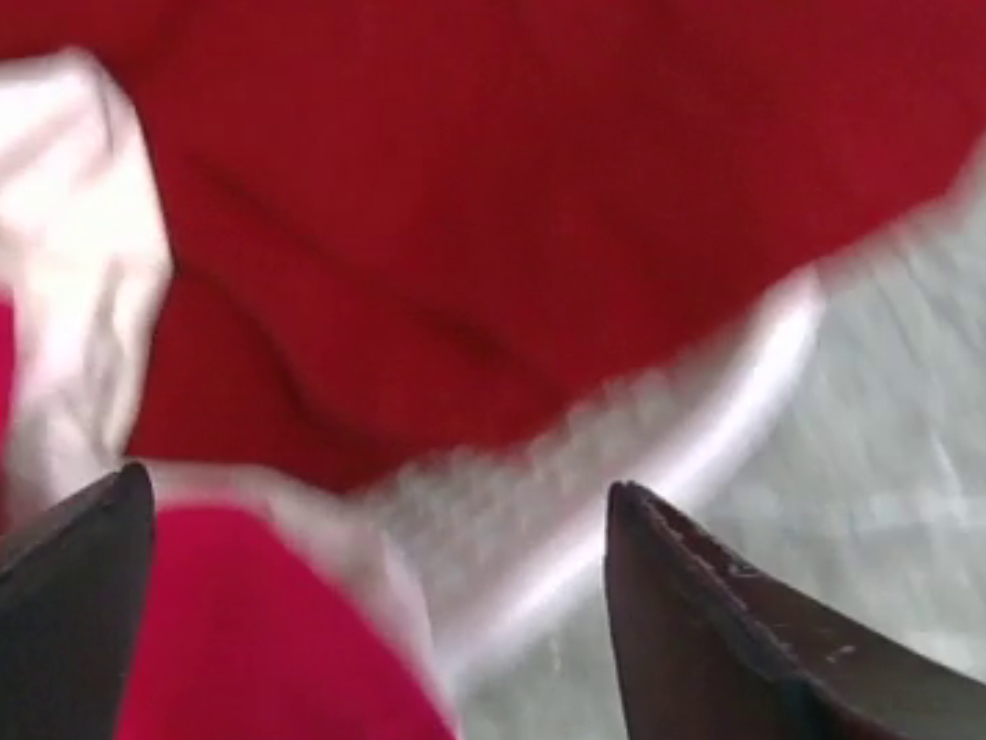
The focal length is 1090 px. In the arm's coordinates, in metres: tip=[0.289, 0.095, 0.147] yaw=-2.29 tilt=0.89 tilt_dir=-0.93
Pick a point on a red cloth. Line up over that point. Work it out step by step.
Red cloth: pixel (506, 92)
Where the gripper would land: (291, 445)
Gap right in the picture ≈ 0.040 m
Gap up in the picture ≈ 0.074 m
Picture right, in the arm's axes = (cos(yaw), sin(yaw)) = (cos(-2.29), sin(-2.29)) = (-0.659, -0.752)
Picture up, in the arm's axes = (-sin(yaw), cos(yaw)) = (0.752, -0.659)
Move = gap right * picture right + gap up * picture up = 0.040 * (-0.659, -0.752) + 0.074 * (0.752, -0.659) = (0.029, -0.079) m
New position = tip + move = (0.289, 0.095) + (0.029, -0.079) = (0.318, 0.016) m
Length of the move = sqrt(0.029^2 + (-0.079)^2) = 0.084 m
Lined up before the move (within 0.02 m)? 0.084 >= 0.02, so no
